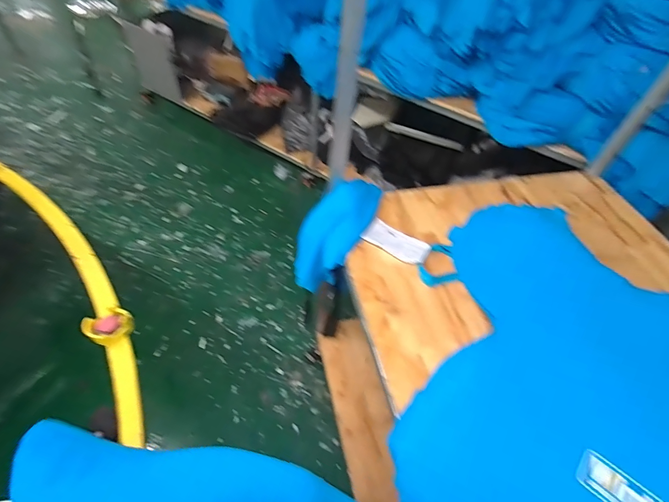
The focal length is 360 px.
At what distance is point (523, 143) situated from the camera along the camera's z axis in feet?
4.16

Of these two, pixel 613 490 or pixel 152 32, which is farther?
pixel 152 32

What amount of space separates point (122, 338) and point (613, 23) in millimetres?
1506

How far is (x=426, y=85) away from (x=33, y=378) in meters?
1.98

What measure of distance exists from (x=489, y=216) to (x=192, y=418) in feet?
3.87

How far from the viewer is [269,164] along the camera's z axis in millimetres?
2168

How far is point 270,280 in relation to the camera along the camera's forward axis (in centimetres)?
167.3

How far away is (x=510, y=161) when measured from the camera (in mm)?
1675

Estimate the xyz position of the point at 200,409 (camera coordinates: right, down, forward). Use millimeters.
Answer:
(-481, 570, 1287)

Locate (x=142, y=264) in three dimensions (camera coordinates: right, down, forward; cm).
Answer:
(-91.2, 6.2, 169.5)

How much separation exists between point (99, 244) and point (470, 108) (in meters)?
1.75

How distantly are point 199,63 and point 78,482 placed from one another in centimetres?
257.9

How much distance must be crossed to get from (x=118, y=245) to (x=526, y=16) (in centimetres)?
187.0

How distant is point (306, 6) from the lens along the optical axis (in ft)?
5.25

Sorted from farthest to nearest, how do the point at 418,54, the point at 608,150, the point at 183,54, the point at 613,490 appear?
the point at 183,54, the point at 418,54, the point at 608,150, the point at 613,490

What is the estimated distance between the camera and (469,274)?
751mm

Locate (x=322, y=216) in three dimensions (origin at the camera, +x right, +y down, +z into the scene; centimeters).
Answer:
(-2.6, -7.8, 80.8)

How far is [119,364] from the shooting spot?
2.441 feet

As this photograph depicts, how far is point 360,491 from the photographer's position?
1.08 m

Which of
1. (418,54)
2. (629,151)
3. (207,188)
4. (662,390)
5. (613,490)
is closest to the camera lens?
(613,490)

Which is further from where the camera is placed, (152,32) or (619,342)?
(152,32)

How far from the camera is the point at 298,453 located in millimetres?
1234
